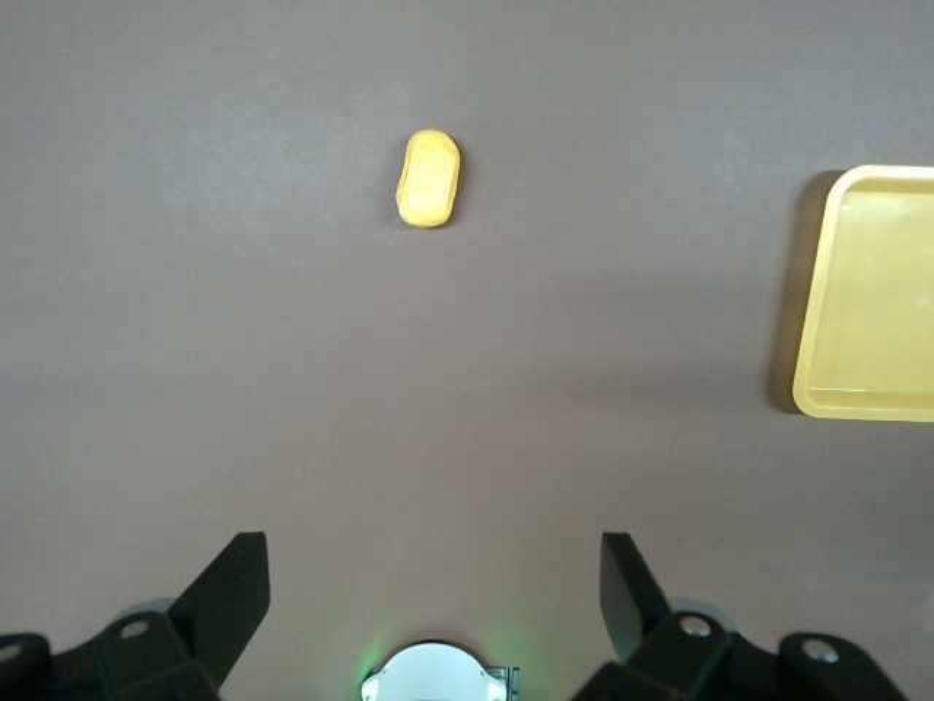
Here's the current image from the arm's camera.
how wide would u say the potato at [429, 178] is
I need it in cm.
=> 6 centimeters, roughly.
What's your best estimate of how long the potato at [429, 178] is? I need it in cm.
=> Somewhere around 9 centimeters.
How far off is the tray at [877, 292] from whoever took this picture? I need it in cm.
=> That's 60 centimeters.
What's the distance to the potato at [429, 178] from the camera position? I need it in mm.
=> It's about 540 millimeters away.
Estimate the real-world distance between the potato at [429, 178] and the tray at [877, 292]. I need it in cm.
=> Approximately 49 centimeters.
